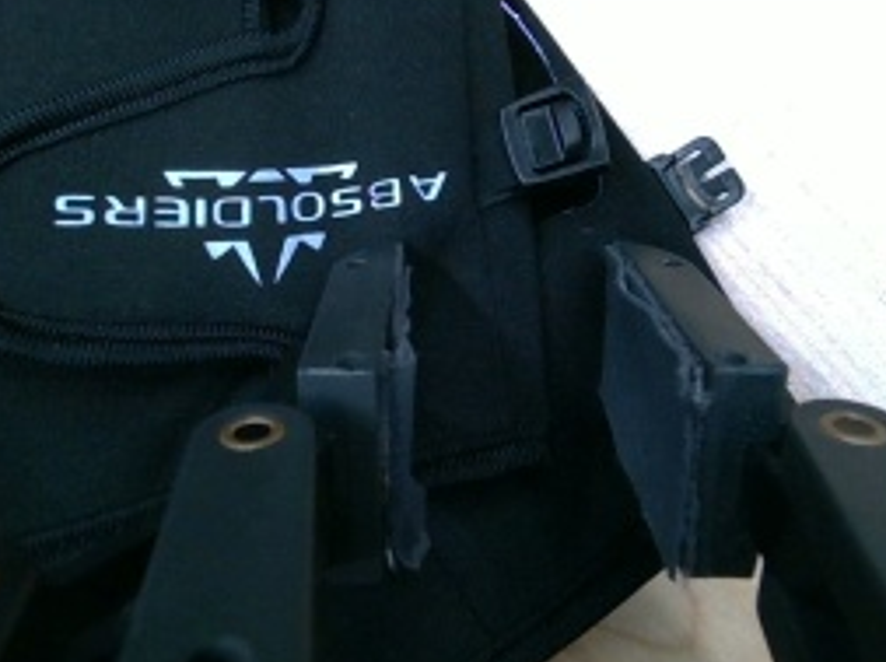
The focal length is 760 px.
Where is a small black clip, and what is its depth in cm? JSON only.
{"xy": [705, 190], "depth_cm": 11.8}
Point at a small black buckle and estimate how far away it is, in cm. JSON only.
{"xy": [551, 120], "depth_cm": 9.5}
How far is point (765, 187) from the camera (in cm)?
11.8
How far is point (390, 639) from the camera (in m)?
0.087
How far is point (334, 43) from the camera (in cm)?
10.5
